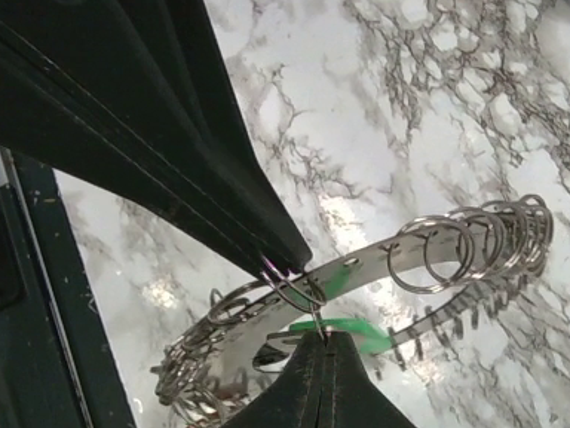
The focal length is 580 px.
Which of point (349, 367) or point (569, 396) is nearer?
point (349, 367)

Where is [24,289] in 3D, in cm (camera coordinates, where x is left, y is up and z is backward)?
(21.0, -6.2, -49.5)

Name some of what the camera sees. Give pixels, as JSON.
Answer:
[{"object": "keyring", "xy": [468, 240]}, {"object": "green key", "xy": [362, 336]}]

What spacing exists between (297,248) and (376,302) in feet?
1.002

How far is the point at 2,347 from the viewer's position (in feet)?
1.567

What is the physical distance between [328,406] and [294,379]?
1.5 cm

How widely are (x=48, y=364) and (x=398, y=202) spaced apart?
0.302m

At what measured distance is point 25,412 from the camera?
453 millimetres

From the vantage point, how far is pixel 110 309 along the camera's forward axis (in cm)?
47.4

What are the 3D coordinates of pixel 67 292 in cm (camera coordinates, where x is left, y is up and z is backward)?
(17.5, -6.4, -49.1)

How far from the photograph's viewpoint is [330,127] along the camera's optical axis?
0.504 m

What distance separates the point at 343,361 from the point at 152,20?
8.3 cm

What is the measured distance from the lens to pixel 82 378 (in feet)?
1.505

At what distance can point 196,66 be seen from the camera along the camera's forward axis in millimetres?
150

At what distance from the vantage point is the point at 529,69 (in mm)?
490

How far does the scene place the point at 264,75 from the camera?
21.15 inches

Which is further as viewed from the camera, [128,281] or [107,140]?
[128,281]

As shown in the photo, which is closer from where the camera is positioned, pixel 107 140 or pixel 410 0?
pixel 107 140
